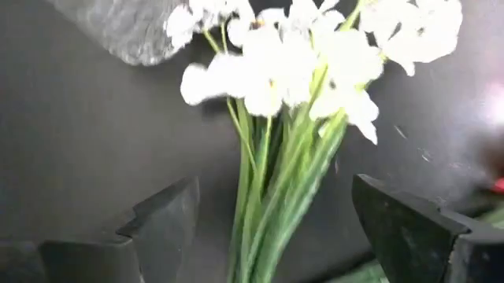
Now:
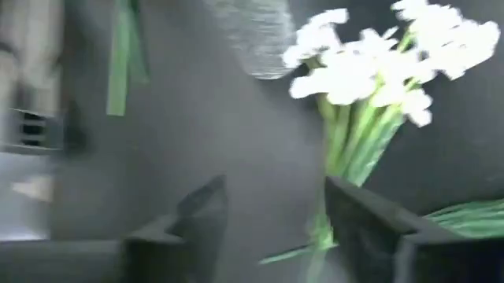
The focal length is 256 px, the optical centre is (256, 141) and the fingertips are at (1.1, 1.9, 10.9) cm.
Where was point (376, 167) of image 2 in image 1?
[309, 208]
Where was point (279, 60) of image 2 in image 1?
[159, 31]
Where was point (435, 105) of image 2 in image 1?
[380, 116]
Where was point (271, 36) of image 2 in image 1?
out of view
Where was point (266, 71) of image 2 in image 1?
[139, 48]
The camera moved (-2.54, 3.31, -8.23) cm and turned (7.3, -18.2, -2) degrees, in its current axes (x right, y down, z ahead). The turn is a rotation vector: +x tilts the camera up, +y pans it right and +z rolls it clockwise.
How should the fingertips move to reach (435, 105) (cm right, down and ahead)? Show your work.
In image 1: (380, 116)
Lens distortion: small
Without the rotation = (380, 116) rotated by (-7.3, 18.2, 2) degrees = (503, 154)
Shift in x = 503 - 435 = 68 px
Pixels from centre = 503 - 256 = 247 px
Depth = (focal length · move right - pixels from centre · move ahead) / shift = (256 · (-2.54) - 247 · (-8.23)) / 68 = (-650.24 - (-2032.81)) / 68 = 1382.57 / 68 = 20.3 cm
Right of the camera = (x - centre x) · depth / focal length = (435 - 256) · 20.3 / 256 = 14.2 cm
Down from the camera = (y - centre y) · depth / focal length = (105 - 141) · 20.3 / 256 = -2.9 cm
Offset = (right, down, depth) - fingertips = (14.2, -2.9, 20.3) - (1.1, 1.9, 10.9) = (13.1, -4.8, 9.4) cm
Would closing now pinch that exact spot? no
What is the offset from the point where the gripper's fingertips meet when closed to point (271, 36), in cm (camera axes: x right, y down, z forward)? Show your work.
In image 1: out of view, so can't triangulate
Depth by eye ≈ 22.2 cm
Right of the camera = (x - centre x) · depth / focal length = (271 - 256) · 22.2 / 256 = 1.3 cm
Down from the camera = (y - centre y) · depth / focal length = (36 - 141) · 22.2 / 256 = -9.1 cm
Offset = (right, down, depth) - fingertips = (1.3, -9.1, 22.2) - (1.1, 1.9, 10.9) = (0.2, -11.0, 11.3) cm
Would closing now pinch that exact spot? no
